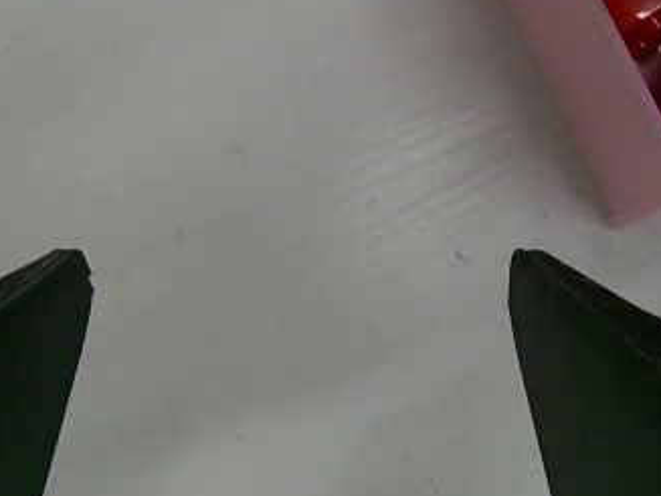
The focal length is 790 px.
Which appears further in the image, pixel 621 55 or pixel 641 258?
pixel 641 258

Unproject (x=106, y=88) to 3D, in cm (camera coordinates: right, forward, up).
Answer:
(-7.8, 27.1, 5.6)

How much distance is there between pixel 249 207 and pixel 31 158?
79 mm

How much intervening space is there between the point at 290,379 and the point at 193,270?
4.8 centimetres

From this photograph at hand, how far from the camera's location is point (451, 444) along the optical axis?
0.815ft

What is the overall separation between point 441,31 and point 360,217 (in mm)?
69

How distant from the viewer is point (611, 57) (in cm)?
19.4

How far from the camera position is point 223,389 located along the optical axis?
25.6 centimetres

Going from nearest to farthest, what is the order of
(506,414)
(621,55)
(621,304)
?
(621,304)
(621,55)
(506,414)

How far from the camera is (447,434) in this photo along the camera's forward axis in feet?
0.817

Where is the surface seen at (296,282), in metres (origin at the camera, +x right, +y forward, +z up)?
(-0.011, 0.258, -0.011)

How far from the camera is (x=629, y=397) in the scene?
0.308 feet

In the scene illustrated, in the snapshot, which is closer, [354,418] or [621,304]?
[621,304]

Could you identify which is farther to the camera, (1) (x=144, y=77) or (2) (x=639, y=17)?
(1) (x=144, y=77)

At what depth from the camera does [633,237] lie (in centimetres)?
25.1

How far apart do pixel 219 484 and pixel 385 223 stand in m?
0.097

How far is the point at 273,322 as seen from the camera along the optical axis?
257 mm

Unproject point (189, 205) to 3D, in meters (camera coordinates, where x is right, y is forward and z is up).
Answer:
(-0.047, 0.264, 0.014)

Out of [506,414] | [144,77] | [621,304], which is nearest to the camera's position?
[621,304]

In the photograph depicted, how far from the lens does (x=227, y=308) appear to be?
0.259 m

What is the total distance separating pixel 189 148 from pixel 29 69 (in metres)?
0.066

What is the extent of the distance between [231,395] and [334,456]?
37 millimetres

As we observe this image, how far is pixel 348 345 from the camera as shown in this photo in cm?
25.4
